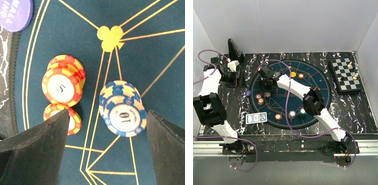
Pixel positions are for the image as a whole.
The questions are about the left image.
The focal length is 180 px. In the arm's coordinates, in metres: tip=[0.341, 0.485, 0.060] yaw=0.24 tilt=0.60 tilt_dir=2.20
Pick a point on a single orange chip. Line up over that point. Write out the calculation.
Single orange chip: at (73, 121)
Spot straight below the gripper: (110, 107)
Error right in the image ≈ -0.039 m
Error up in the image ≈ -0.021 m
Image right, in the arm's axes = (cos(yaw), sin(yaw)) = (cos(0.24), sin(0.24)) = (0.971, 0.238)
Image up, in the arm's axes = (-sin(yaw), cos(yaw)) = (-0.238, 0.971)
Move = error right * image right + error up * image up = -0.039 * (0.971, 0.238) + (-0.021) * (-0.238, 0.971) = (-0.033, -0.030) m
Goal = tip + move = (0.341, 0.485) + (-0.033, -0.030) = (0.308, 0.455) m
Length of the move = sqrt((-0.033)^2 + (-0.030)^2) = 0.045 m
Already lined up (within 0.02 m)? 0.045 >= 0.02, so no
